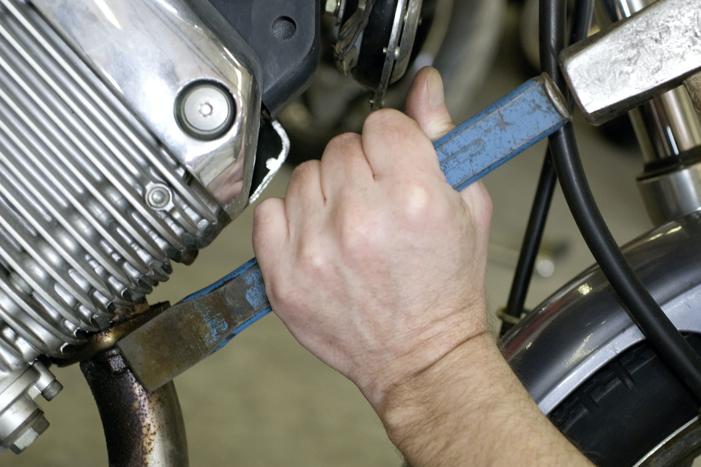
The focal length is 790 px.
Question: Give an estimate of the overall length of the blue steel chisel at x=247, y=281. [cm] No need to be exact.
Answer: Best guess, 24 centimetres.

